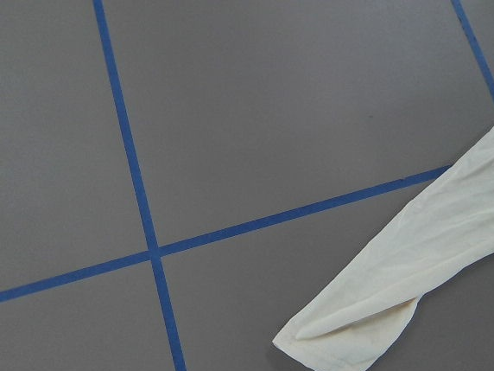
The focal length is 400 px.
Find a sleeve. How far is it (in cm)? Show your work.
Pixel: (492, 198)
Opposite edges: (407, 204), (463, 266)
Span in the image = sqrt((463 - 407)^2 + (266 - 204)^2) = 84 px
Physical span ≈ 8.0 cm
Depth = focal length * physical span / span in the image = 400 * 8.0 / 84 = 38.1 cm
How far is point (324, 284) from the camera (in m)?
0.398
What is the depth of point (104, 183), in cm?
41.1
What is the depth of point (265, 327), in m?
0.388
